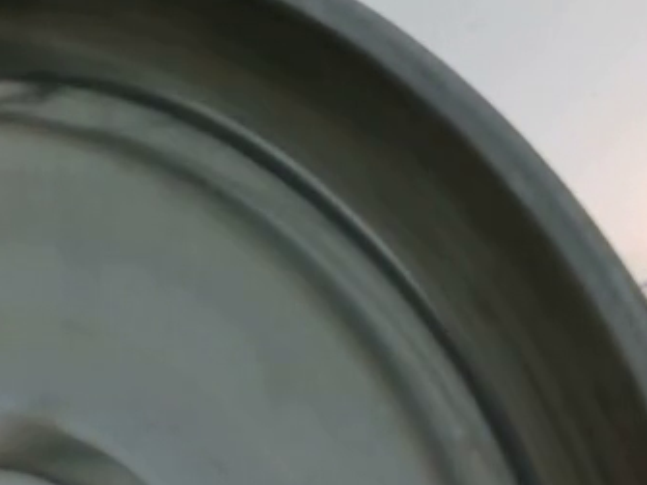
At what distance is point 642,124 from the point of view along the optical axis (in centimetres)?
72.1

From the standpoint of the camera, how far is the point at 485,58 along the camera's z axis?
577 mm

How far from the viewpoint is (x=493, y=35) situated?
1.844 feet

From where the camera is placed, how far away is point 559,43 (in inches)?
23.31
